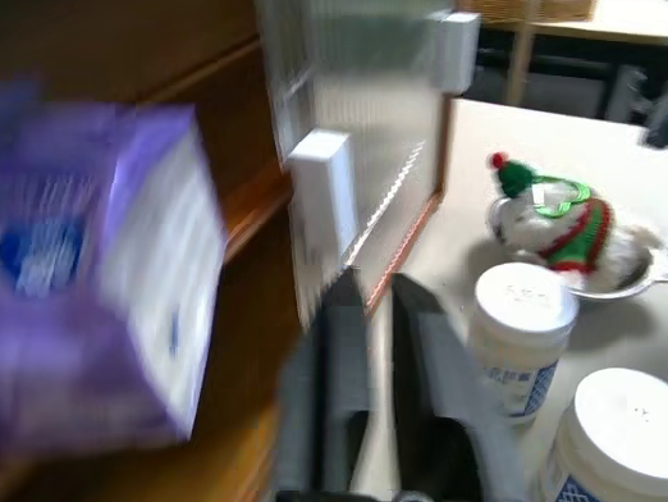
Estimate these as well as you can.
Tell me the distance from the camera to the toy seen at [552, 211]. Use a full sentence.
The camera is separated from the toy seen at [552, 211] by 40.9 centimetres.
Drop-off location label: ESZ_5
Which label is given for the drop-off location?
The drop-off location is labelled ESZ_5.
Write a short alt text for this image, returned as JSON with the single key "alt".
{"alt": "Wrist-camera view of a gripper near white-lidded jars, a plush toy in a metal pan and a purple package"}
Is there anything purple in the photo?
Yes, there is.
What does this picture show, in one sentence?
A gripper's dark fingers point toward a pale tabletop with white-lidded containers and a plush toy in a metal pan, while a blurry purple and white package sits at the left beside brown wood.
